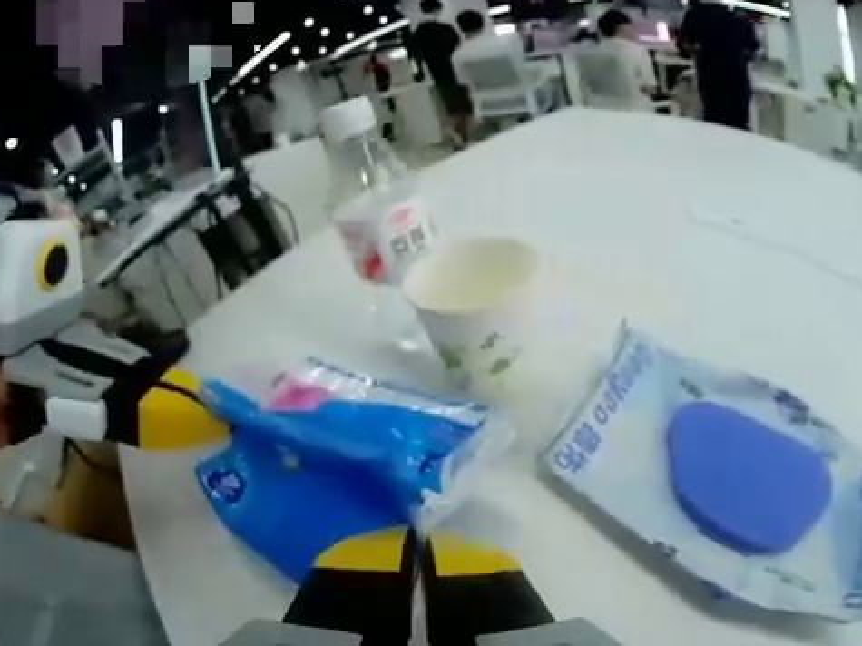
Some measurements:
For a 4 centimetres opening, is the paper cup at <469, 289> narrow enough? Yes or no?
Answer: no
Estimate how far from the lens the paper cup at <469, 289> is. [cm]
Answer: About 19 centimetres from the camera.
